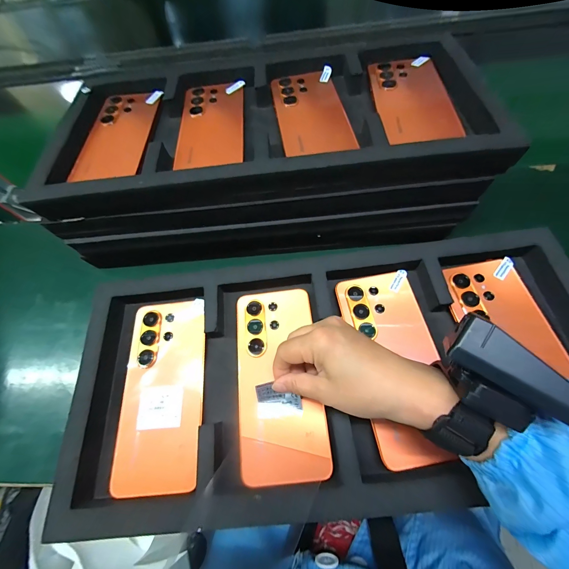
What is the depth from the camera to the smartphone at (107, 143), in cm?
32.1
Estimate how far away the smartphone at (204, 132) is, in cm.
30.8
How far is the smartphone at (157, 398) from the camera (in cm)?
25.0
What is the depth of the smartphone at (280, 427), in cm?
24.4
